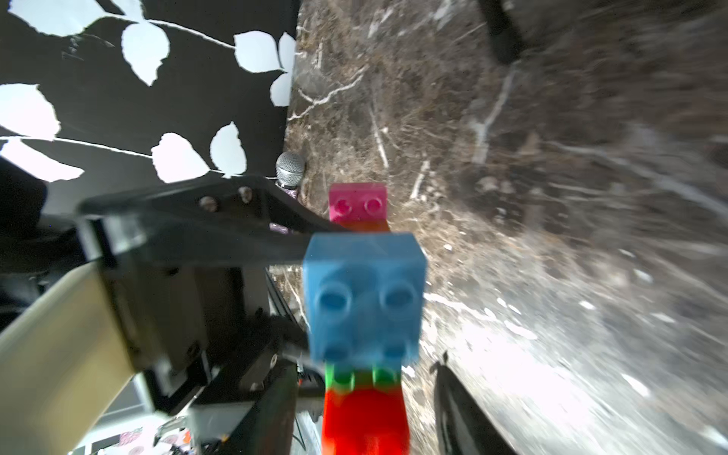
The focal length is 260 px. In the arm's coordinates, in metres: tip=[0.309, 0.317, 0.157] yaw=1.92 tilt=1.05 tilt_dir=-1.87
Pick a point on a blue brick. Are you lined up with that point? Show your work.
Blue brick: pixel (362, 270)
Where the gripper would land, going straight down: (390, 370)
Gap right in the image ~ 0.024 m, ignoring height (the point only appears left of the landing spot because of the viewpoint)
Gap up in the image ~ 0.038 m
Image right, in the arm's axes = (cos(yaw), sin(yaw)) = (cos(1.92), sin(1.92)) = (-0.342, 0.940)
Image up, in the arm's axes = (-sin(yaw), cos(yaw)) = (-0.940, -0.342)
Move = gap right * image right + gap up * image up = 0.024 * (-0.342, 0.940) + 0.038 * (-0.940, -0.342) = (-0.044, 0.010) m
Target = tip + move = (0.309, 0.317) + (-0.044, 0.010) = (0.265, 0.327) m
Distance to move = sqrt((-0.044)**2 + 0.010**2) = 0.045 m
Lined up (within 0.02 m)? 0.045 >= 0.02, so no
